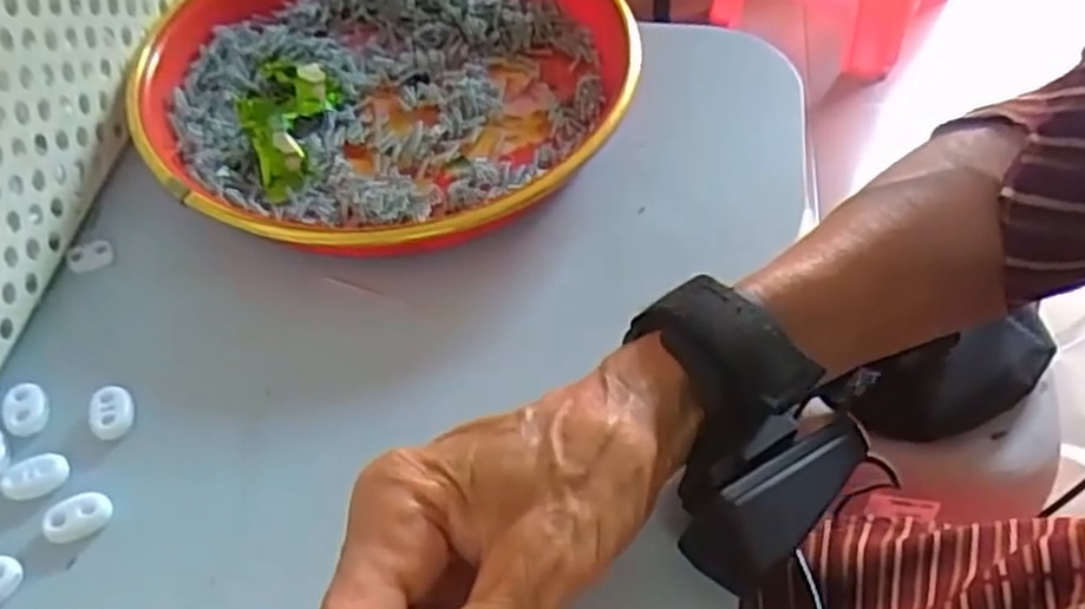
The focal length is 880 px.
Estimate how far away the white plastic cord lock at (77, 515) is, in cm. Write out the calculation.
Endpoints: (41, 531), (113, 505)
Actual size ≈ 2.6 cm
Apparent size = sqrt((113 - 41)^2 + (531 - 505)^2) = 77 px
Depth = focal length * actual size / apparent size = 880 * 2.6 / 77 = 29.7 cm
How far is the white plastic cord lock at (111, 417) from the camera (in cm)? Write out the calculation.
Endpoints: (111, 385), (111, 442)
Actual size ≈ 2.1 cm
Apparent size = 442 - 385 = 57 px
Depth = focal length * actual size / apparent size = 880 * 2.1 / 57 = 32.4 cm
